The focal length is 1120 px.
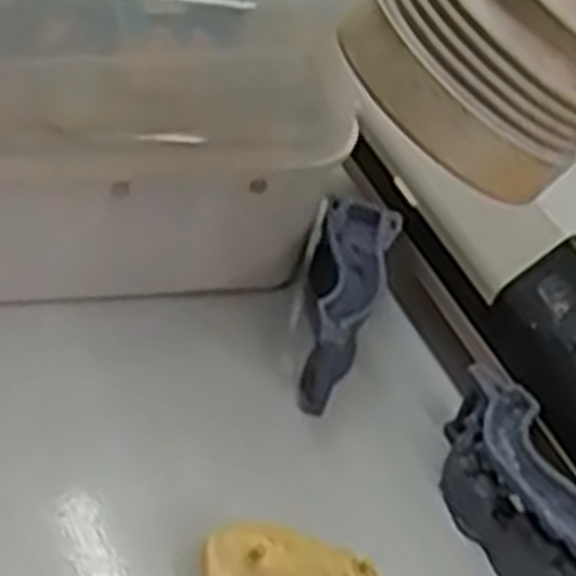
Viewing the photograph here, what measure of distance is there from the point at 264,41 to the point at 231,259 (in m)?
0.08

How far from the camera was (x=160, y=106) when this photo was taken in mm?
359

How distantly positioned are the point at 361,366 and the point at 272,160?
8.6 cm

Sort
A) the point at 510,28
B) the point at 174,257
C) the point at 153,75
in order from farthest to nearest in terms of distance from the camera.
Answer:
the point at 174,257, the point at 153,75, the point at 510,28

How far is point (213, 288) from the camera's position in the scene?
0.41 m

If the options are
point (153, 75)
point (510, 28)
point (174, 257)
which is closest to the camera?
point (510, 28)

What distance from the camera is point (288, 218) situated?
1.318 ft

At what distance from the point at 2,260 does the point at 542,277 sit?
179mm

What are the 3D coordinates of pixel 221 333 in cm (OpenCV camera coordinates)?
(-2.4, 1.6, 41.5)

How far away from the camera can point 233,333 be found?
1.364 ft

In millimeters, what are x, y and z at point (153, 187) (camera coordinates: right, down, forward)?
(-45, -33, 372)

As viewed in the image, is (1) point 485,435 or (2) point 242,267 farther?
(2) point 242,267

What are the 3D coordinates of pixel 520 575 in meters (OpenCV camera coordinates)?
(0.067, 0.083, 0.356)

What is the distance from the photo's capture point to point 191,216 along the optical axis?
15.15 inches

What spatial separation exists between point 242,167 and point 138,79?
47 millimetres

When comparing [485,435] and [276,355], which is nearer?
[485,435]

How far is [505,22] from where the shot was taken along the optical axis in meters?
0.25

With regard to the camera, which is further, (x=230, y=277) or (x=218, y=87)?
(x=230, y=277)

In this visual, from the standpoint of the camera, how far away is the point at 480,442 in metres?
0.37

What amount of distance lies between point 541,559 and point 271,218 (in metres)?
0.14

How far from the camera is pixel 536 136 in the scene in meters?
0.26

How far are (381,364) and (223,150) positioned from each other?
0.338 feet

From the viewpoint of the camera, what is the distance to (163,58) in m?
0.35
